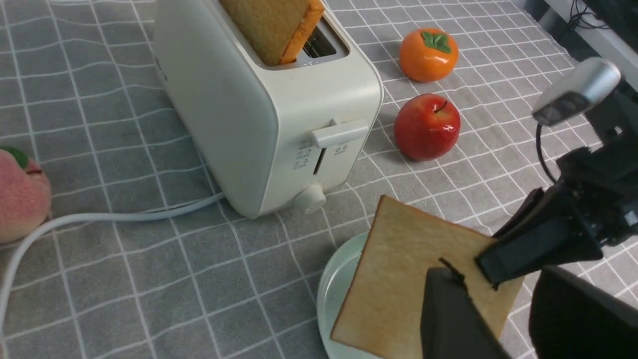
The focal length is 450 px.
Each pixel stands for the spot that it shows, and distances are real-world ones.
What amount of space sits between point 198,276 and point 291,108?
0.576ft

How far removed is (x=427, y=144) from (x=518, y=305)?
8.31 inches

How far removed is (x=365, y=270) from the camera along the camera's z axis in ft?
1.14

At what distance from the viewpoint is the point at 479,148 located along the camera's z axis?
0.66 metres

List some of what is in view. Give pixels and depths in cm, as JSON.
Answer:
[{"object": "apple", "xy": [427, 125], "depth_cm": 53.1}]

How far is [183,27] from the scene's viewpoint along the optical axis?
39.3cm

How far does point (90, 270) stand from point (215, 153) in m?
0.14

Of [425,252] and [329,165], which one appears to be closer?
[425,252]

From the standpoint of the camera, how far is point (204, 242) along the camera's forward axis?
42.0cm

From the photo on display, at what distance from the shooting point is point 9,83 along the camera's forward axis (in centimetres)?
44.7

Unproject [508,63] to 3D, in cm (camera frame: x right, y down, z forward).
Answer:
(34.9, -22.8, 84.6)

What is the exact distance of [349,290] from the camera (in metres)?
0.35

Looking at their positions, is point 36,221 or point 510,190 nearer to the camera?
point 36,221

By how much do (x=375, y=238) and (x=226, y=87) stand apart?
168 mm

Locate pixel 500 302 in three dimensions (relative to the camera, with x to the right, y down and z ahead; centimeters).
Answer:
(13.0, 8.5, 32.9)

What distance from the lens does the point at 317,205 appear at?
1.448 ft

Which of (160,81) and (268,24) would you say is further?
(160,81)

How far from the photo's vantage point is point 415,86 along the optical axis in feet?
2.24
